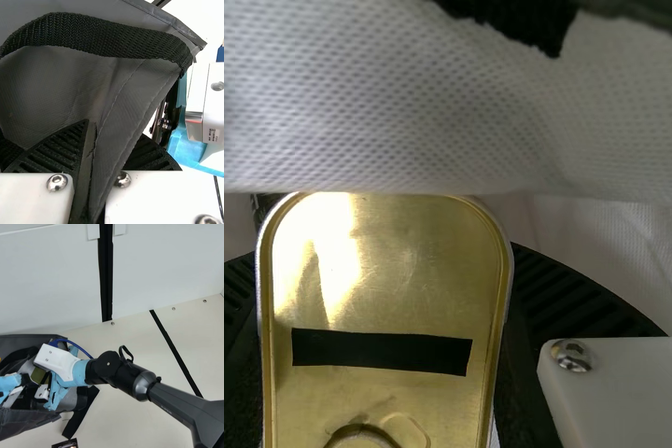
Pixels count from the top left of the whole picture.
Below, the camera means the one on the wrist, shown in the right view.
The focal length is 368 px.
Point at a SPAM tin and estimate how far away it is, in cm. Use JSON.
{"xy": [387, 291], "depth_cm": 8.3}
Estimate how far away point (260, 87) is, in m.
0.057
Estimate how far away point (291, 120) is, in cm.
6.1
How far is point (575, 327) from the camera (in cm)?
7.6
